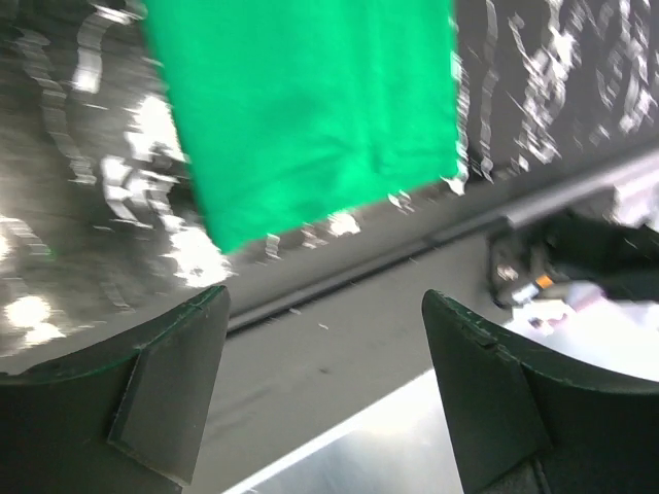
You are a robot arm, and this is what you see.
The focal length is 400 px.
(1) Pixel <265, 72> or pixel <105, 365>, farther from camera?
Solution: Pixel <265, 72>
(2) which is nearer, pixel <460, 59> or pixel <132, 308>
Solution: Pixel <132, 308>
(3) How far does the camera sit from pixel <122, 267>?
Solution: 0.222 m
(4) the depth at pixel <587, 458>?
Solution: 0.060 m
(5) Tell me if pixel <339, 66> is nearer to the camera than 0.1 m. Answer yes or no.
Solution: No
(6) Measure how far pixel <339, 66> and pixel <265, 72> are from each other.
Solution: 0.047 m
